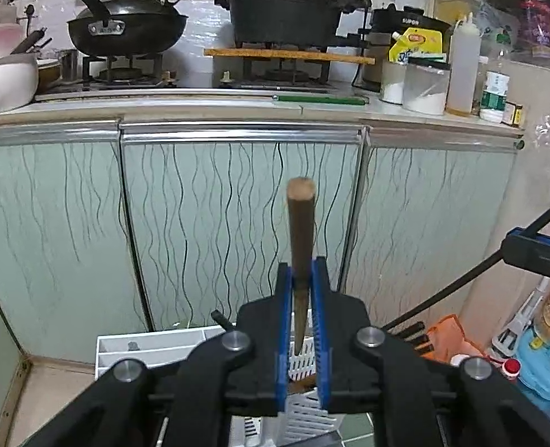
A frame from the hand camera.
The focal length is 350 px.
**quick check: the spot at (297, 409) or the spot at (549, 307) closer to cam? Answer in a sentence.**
The spot at (297, 409) sits closer.

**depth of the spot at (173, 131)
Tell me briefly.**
About 0.566 metres from the camera.

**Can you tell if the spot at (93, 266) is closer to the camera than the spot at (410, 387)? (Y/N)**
N

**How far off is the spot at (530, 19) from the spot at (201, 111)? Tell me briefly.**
Around 0.874 metres.

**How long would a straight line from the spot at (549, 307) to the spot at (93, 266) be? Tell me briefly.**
Looks like 1.135 metres.

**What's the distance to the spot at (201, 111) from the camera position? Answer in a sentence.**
That's 0.558 metres.

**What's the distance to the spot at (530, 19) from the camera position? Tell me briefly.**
0.601 metres, roughly.

